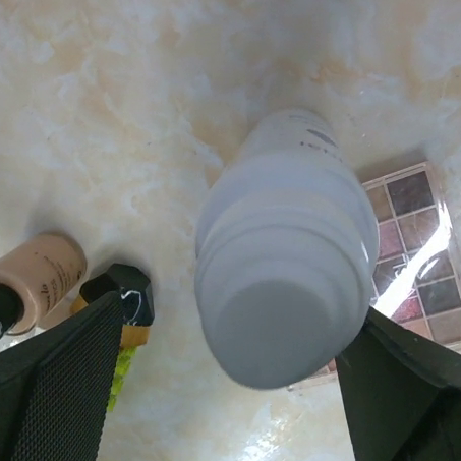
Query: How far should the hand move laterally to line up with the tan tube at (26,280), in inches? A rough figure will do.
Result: 4 inches left.
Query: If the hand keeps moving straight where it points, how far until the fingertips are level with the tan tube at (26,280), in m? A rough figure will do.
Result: Approx. 0.04 metres.
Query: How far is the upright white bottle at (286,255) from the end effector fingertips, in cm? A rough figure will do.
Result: Approx. 8 centimetres.
